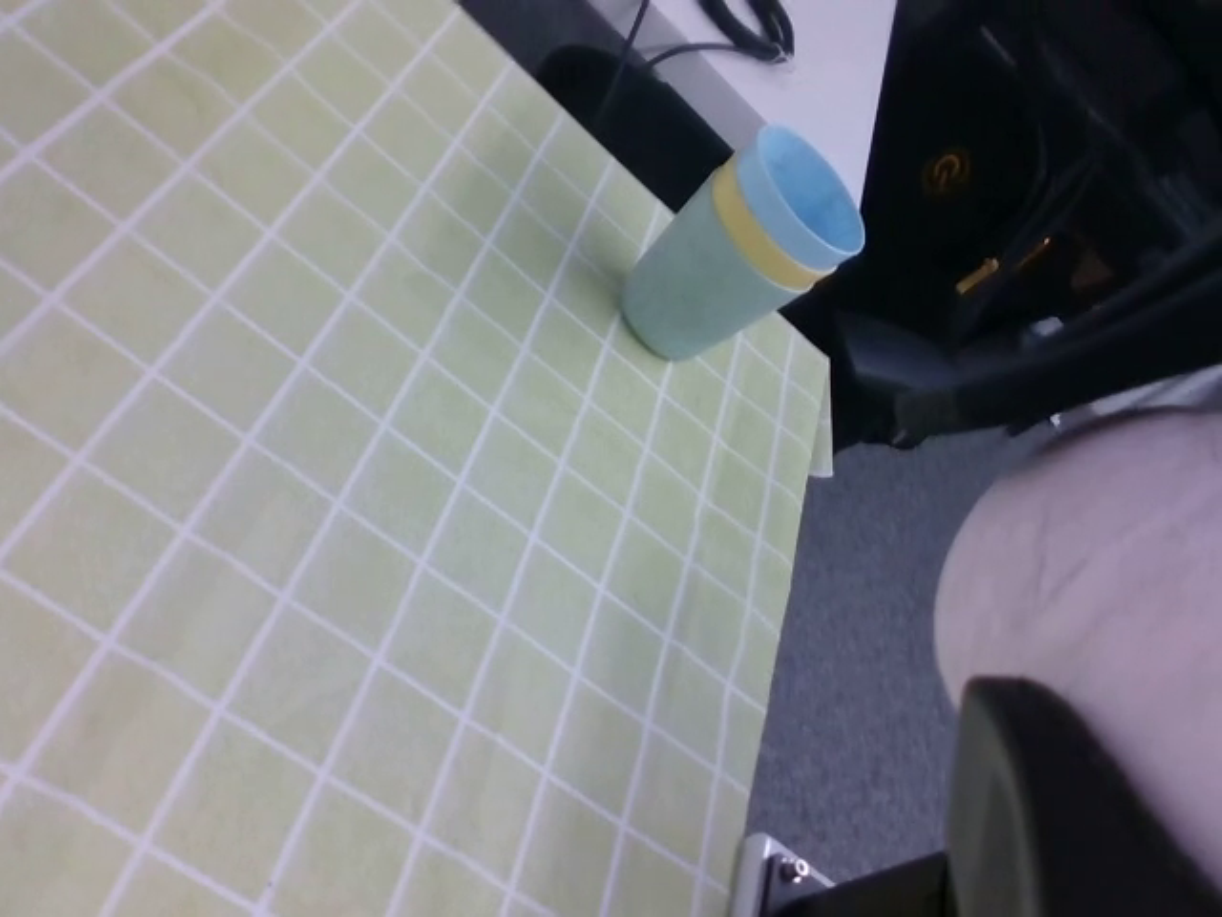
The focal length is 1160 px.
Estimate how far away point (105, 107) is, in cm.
43.0
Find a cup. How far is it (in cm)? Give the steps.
Position in the image: (770, 224)
Opposite edges: (643, 343), (832, 170)
Apparent span = sqrt((832 - 643)**2 + (343 - 170)**2) = 256 px
Physical span ~ 12.3 cm
Distance = focal length * physical span / apparent span = 1160 * 12.3 / 256 = 55.7 cm
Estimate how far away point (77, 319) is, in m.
0.38
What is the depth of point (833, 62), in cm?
101.1
